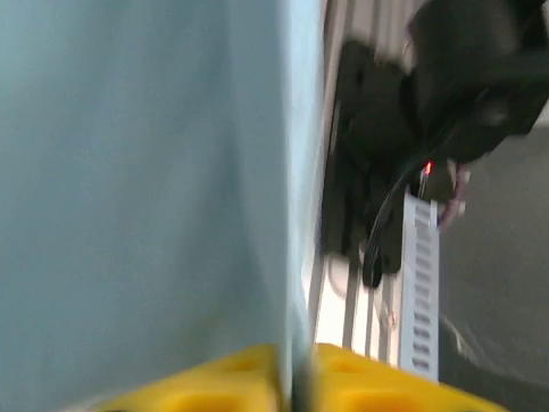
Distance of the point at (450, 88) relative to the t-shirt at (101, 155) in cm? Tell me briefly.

That's roughly 18.8 centimeters.

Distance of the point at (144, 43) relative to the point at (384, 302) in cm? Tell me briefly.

That's roughly 23.4 centimeters.

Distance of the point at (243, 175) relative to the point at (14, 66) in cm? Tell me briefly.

That's roughly 13.6 centimeters.

